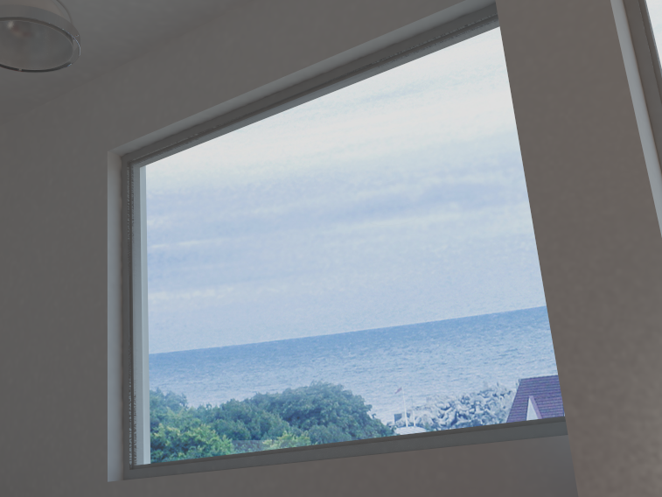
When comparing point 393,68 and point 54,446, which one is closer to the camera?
point 393,68

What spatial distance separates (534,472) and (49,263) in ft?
9.90

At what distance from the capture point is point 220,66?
4.02 metres

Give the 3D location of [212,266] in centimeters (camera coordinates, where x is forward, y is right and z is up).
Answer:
(395, -61, -9)

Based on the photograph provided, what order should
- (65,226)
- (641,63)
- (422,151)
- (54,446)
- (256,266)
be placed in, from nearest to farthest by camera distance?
1. (641,63)
2. (422,151)
3. (256,266)
4. (54,446)
5. (65,226)

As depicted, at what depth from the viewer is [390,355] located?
329 centimetres

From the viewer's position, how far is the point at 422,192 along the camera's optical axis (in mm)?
3351

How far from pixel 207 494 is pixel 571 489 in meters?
1.66

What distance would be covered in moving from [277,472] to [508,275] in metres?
1.29

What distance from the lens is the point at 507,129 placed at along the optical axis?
10.5 feet

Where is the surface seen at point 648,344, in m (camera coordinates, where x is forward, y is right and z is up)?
(2.42, 0.99, -0.30)

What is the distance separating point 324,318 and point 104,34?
200 cm

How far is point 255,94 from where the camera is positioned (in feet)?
12.8

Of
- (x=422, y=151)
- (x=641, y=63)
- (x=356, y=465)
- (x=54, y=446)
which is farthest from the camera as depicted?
(x=54, y=446)

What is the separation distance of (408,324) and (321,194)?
0.79 metres

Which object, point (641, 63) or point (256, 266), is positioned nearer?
point (641, 63)

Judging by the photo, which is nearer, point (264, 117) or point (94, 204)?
point (264, 117)

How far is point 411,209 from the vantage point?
3367mm

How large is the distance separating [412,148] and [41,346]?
2.43m

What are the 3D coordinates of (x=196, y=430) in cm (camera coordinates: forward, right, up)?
(380, -66, -89)

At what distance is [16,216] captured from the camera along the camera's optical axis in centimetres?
477

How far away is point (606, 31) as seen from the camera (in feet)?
8.81

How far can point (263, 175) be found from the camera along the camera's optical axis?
12.7 ft
